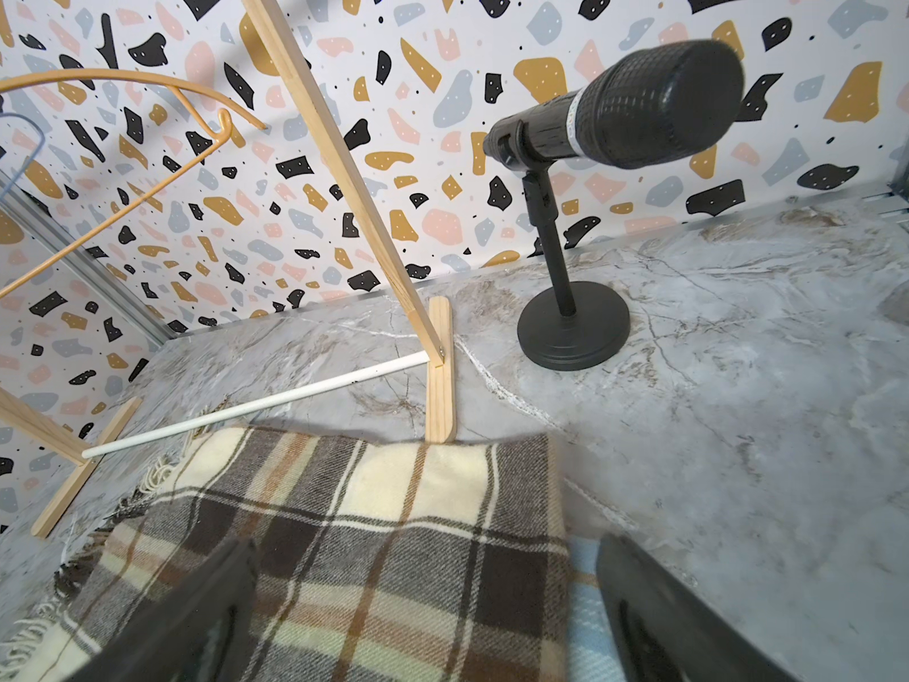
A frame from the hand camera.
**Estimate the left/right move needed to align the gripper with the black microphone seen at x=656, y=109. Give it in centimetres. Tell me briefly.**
8.5cm to the right or so.

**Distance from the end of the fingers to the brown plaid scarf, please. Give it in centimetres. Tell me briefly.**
Around 20.2cm to the brown plaid scarf.

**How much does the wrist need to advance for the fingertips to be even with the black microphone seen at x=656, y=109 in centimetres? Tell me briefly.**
Still 10.6cm.

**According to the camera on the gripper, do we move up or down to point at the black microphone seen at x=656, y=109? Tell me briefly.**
In the picture, up.

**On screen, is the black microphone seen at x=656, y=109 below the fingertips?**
No.

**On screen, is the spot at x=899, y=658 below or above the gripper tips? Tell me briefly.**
In the picture, the spot at x=899, y=658 is below the gripper tips.

